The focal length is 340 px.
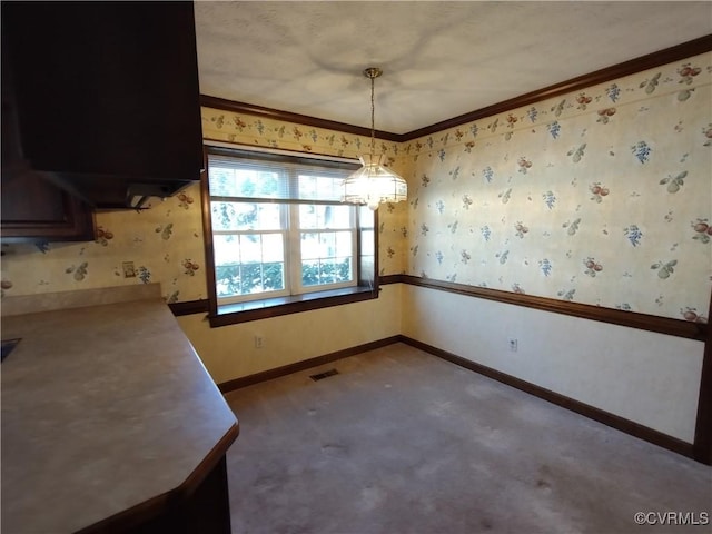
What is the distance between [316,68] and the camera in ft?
7.20

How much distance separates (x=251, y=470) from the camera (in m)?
2.03

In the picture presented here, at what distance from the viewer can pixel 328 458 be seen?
2125 mm

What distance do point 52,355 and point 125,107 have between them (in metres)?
1.15

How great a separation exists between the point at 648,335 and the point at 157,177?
2.83 metres

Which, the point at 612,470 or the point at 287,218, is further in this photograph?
the point at 287,218

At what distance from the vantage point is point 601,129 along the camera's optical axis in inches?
92.8

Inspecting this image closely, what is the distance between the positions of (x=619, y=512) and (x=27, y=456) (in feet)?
7.79

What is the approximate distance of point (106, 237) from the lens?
2354 mm

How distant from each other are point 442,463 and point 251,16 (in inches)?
103

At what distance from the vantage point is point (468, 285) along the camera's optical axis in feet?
10.9

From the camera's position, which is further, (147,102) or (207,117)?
(207,117)

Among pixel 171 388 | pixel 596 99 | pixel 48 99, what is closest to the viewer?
pixel 48 99

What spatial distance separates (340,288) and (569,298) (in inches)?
84.8

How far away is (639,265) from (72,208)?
3.42 metres

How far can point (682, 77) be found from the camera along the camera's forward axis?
2.02 metres

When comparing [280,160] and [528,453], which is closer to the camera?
[528,453]

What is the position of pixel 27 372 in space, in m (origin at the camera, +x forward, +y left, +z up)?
(1.21, 1.16, -0.37)

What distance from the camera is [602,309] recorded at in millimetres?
2418

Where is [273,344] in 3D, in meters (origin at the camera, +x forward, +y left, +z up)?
(3.19, 0.77, -0.72)

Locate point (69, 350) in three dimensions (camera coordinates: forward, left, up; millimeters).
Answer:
(1423, 1185, -347)

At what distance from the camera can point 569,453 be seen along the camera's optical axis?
214 cm

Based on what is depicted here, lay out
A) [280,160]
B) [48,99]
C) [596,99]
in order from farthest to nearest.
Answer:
1. [280,160]
2. [596,99]
3. [48,99]
